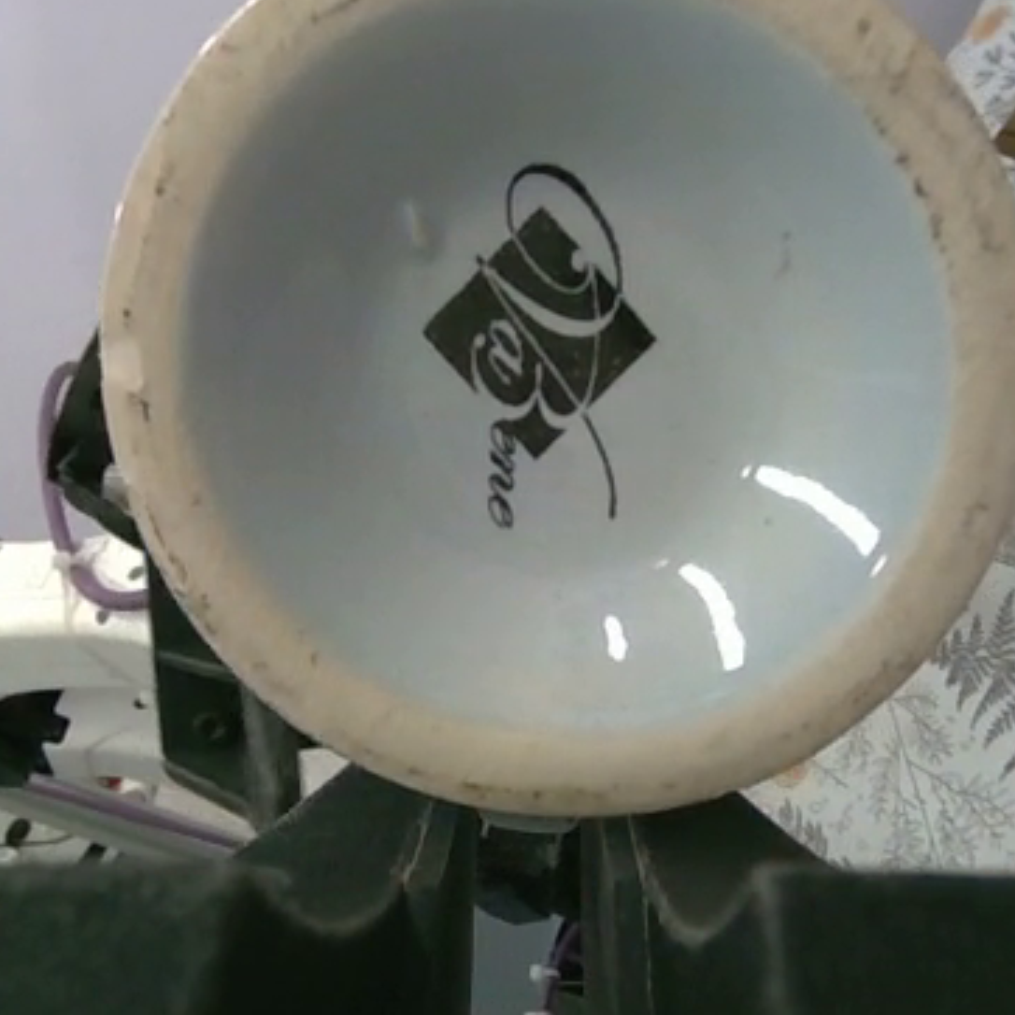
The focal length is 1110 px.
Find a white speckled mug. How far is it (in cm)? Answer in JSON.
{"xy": [576, 293], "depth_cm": 8.8}
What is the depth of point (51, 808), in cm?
74.2
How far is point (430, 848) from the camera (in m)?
0.081
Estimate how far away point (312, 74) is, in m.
0.074
